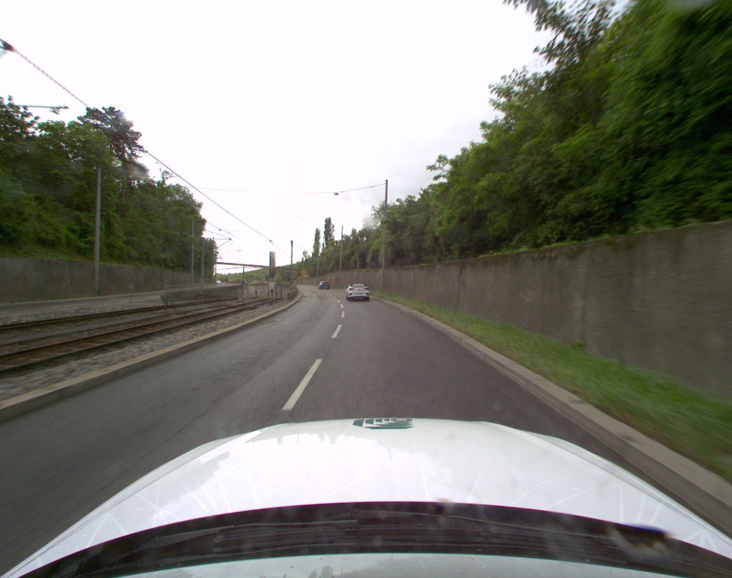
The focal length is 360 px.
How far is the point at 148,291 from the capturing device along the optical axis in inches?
1732

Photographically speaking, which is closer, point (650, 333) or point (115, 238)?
point (650, 333)

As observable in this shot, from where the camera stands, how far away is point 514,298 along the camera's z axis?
9.36 metres

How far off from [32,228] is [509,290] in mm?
36244

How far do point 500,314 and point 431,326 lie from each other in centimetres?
284

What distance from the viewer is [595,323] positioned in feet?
19.4

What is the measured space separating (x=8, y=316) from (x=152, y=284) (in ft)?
106

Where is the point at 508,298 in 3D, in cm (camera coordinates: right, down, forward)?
(387, 26, 969)

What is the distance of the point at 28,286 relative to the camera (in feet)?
85.4

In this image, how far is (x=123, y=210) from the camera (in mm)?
47240

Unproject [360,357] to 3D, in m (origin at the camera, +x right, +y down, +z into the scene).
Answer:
(-0.09, 1.38, 7.45)

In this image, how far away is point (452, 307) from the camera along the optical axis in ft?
51.1

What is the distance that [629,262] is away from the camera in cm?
523

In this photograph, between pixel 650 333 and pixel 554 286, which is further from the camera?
pixel 554 286

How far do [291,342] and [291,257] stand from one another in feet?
95.4

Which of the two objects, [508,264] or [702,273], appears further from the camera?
[508,264]

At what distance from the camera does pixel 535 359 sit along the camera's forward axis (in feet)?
18.8

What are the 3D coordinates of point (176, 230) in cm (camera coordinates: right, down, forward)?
(-3177, -969, 6239)

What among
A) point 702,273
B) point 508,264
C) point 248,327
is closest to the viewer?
point 702,273

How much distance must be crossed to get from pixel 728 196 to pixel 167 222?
7639 cm

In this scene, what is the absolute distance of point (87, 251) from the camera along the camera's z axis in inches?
1411

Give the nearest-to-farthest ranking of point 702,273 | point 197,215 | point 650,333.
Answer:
point 702,273 < point 650,333 < point 197,215

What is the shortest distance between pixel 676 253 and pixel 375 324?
378 inches
